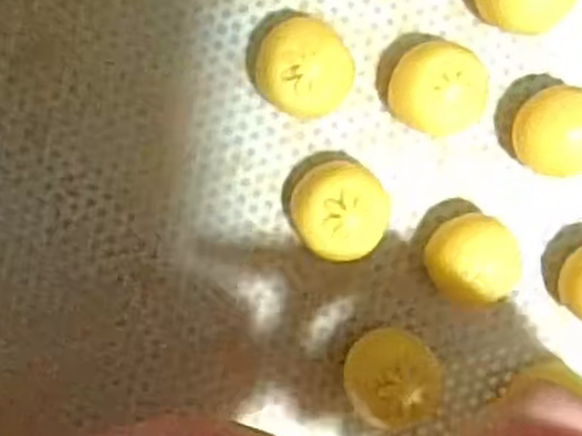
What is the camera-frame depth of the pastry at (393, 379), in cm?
25.7
